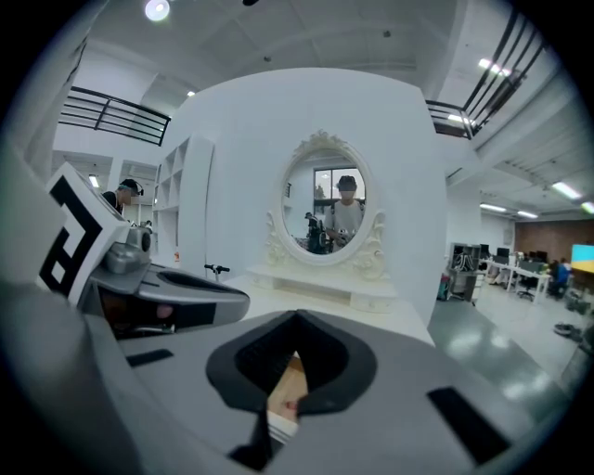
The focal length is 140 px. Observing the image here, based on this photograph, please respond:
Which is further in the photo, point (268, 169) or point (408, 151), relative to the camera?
point (268, 169)

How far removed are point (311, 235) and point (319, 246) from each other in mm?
76

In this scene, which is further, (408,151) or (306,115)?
(306,115)

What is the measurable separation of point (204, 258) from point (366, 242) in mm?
1296

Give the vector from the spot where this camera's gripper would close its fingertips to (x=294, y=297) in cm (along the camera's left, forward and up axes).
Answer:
(2.0, 52.5, -22.2)

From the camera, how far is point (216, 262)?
3.485ft

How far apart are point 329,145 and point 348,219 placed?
1.312 ft

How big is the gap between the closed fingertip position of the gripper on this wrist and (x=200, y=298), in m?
0.071

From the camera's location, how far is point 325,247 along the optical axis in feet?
2.363

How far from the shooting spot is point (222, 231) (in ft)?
3.349

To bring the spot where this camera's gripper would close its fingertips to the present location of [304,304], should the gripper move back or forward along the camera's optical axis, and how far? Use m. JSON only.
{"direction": "forward", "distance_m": 0.462}

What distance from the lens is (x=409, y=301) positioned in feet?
1.787

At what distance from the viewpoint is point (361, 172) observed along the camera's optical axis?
1.947ft

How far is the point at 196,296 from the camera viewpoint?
8.6 centimetres

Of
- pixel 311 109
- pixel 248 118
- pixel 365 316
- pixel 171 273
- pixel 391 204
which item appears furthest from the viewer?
pixel 248 118

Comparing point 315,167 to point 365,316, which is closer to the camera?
point 365,316

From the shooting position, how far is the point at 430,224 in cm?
51.4

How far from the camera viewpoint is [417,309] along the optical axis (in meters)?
0.534

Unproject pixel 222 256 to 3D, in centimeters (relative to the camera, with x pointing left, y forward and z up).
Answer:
(62.4, 102.9, -13.7)

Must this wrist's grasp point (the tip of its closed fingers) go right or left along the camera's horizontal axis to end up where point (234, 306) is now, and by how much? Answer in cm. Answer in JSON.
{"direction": "left", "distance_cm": 5.1}

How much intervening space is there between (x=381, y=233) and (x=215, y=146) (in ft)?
5.020

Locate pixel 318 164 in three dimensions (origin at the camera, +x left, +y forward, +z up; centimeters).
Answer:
(-10.1, 70.7, 40.9)

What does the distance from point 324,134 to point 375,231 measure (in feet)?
1.810

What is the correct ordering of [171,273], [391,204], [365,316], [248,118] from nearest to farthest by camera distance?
1. [171,273]
2. [365,316]
3. [391,204]
4. [248,118]

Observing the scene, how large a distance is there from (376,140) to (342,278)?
0.718 m

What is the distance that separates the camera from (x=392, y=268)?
0.579 metres

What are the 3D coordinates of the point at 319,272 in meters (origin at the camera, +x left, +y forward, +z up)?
(-0.100, 0.702, -0.169)
